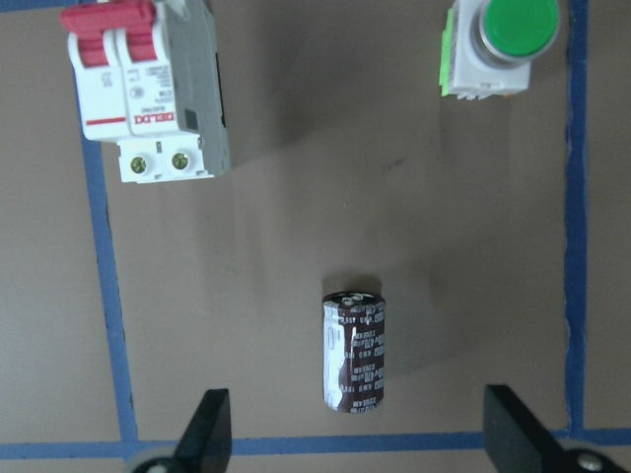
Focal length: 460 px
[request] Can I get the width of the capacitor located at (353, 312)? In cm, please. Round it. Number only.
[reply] 3
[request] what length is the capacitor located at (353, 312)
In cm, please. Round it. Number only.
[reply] 6
